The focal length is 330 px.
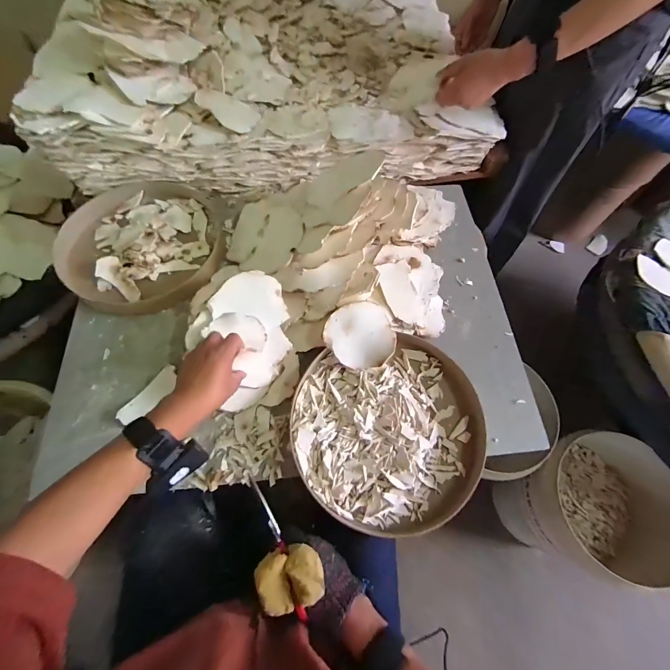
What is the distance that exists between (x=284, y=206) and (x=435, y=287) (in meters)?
0.342

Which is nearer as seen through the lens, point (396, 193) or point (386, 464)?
point (386, 464)

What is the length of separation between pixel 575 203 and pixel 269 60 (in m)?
1.194

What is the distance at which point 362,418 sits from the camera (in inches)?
20.16

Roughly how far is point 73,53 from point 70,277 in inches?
17.09

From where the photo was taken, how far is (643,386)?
0.664 metres

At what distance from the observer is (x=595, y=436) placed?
813 millimetres

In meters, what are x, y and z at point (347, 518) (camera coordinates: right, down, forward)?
(0.019, 0.267, 0.475)

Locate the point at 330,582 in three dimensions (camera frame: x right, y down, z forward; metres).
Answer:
(-0.006, 0.311, 0.409)

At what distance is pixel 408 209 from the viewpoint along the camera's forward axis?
57.7 cm

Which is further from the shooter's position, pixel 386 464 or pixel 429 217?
pixel 429 217

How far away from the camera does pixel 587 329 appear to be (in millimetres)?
848

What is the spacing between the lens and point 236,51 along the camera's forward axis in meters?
0.696

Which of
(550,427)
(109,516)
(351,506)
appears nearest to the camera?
(109,516)

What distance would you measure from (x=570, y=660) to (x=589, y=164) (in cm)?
149.7

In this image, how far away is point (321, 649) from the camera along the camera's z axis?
0.370 metres

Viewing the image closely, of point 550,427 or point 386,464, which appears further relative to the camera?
point 550,427

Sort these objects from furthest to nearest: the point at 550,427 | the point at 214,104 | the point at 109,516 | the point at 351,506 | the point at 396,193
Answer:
the point at 550,427 → the point at 214,104 → the point at 396,193 → the point at 351,506 → the point at 109,516

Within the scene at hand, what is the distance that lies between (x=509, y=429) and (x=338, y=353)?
1.052 feet

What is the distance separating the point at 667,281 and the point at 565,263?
59.2 cm

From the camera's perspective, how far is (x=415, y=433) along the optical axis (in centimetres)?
51.6

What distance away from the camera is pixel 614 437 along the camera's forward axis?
76.9 cm

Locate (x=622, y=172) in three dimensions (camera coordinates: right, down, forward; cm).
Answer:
(97.5, -55.2, 110.2)
